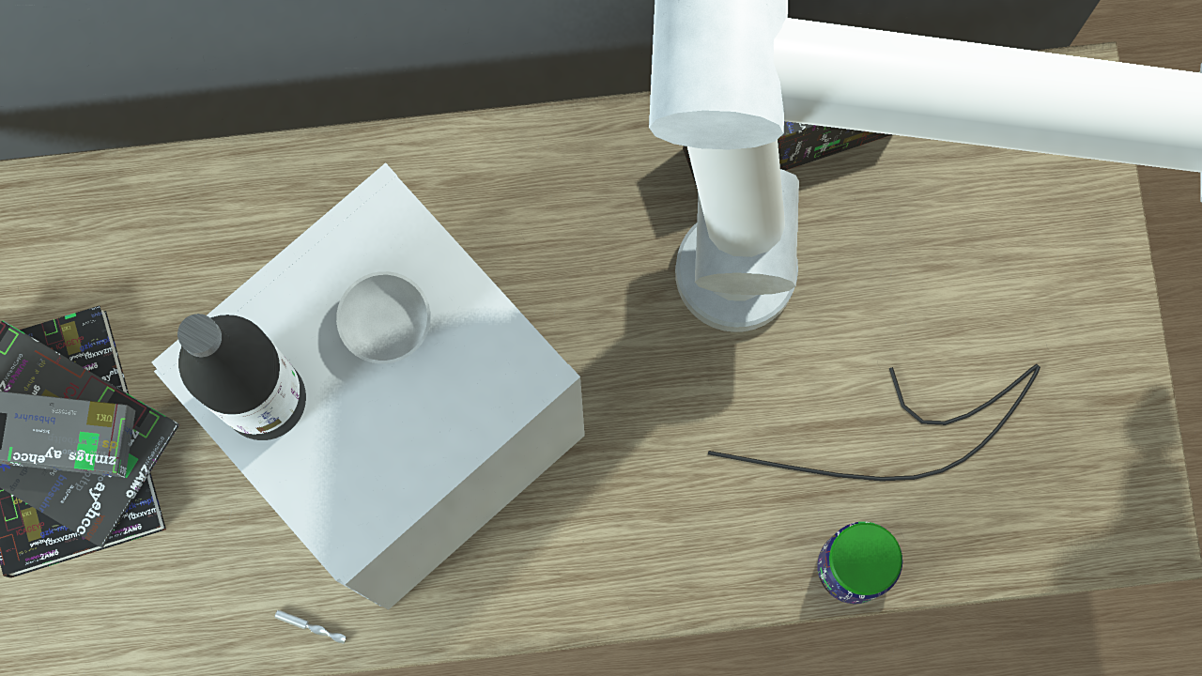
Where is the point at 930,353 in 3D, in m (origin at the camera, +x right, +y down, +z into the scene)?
(0.354, 0.017, 2.207)

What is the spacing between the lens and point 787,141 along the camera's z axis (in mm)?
2125

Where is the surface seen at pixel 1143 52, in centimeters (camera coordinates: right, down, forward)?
(78.0, -41.1, 295.2)

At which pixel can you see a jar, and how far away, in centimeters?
(859,562), 205.8 centimeters

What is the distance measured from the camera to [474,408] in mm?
1828

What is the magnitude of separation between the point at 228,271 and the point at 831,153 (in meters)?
0.67

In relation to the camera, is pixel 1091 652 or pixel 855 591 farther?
pixel 1091 652

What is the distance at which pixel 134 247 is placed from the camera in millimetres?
2232

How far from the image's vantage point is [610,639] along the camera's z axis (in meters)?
2.15

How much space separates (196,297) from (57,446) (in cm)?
22.7

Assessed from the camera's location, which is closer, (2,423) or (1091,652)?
(2,423)

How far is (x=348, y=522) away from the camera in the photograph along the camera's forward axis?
1809 mm

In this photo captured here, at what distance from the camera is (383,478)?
1817 mm

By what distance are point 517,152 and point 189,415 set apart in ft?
1.49

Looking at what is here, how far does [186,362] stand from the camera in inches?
63.85

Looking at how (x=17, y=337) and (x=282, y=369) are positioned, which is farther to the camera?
(x=17, y=337)

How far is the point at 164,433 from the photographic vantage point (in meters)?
2.15

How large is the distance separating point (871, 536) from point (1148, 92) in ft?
2.12
